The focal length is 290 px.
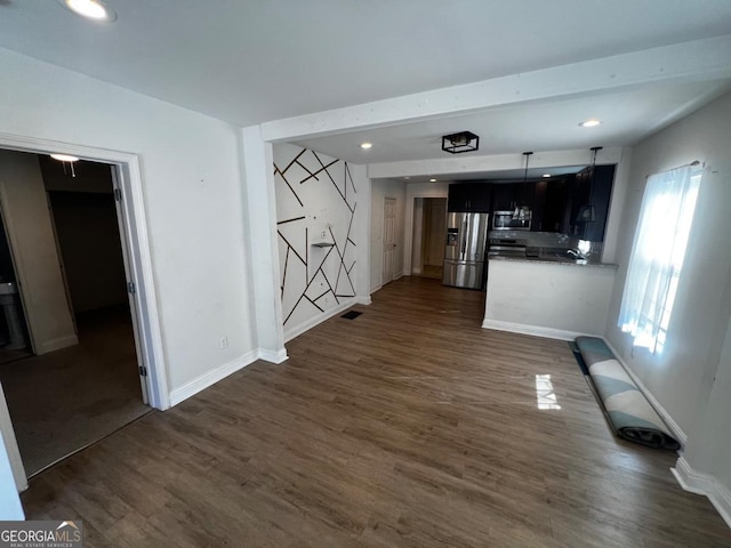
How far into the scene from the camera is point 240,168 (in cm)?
304

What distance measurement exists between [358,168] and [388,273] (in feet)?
9.02

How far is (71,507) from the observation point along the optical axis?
1676mm

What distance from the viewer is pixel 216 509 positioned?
1.68m

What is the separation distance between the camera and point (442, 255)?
9031 mm

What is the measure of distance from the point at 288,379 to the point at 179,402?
95cm

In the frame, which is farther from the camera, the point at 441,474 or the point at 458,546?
the point at 441,474

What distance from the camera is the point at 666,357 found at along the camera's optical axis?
7.82 feet

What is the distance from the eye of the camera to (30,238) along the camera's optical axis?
3.36m

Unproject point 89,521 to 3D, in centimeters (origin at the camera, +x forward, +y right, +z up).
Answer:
(161, -151, -135)

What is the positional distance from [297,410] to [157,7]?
2672 millimetres

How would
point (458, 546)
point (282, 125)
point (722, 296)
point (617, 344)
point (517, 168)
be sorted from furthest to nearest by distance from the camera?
point (517, 168) > point (617, 344) > point (282, 125) > point (722, 296) > point (458, 546)

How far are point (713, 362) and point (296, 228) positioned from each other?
12.8 feet

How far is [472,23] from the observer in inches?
53.9

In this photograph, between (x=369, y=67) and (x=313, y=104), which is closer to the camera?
(x=369, y=67)

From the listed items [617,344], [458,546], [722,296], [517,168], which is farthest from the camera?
[517,168]

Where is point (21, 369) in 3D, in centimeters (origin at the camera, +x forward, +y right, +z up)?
(313, -366, -101)

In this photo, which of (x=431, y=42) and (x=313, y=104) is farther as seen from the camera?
(x=313, y=104)

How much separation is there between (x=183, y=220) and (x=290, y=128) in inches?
49.7

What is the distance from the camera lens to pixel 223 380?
9.80 ft

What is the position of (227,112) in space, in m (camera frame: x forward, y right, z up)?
(2.56, -1.20, 1.40)

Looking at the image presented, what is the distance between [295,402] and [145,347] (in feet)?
4.38

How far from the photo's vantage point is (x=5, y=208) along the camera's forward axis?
315 cm
